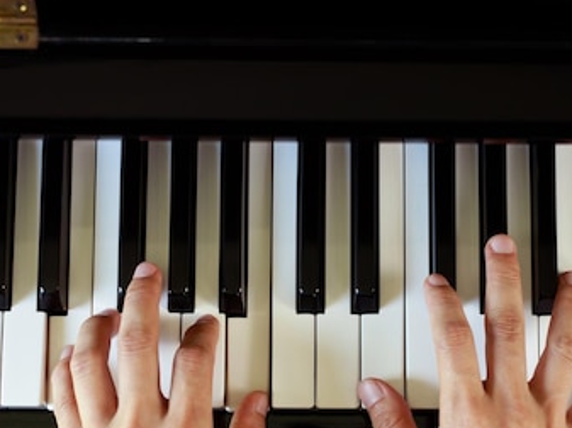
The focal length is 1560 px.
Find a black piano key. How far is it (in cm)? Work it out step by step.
Location: (233, 228)
Edge pixels: (233, 140), (233, 316)
Apparent size = 316 - 140 = 176 px
True size ≈ 9.6 cm
Distance from the camera = focal length × true size / apparent size = 1560 × 9.6 / 176 = 85.1 cm
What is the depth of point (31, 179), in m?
0.857
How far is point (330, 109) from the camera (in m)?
0.840
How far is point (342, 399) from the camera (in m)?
0.857
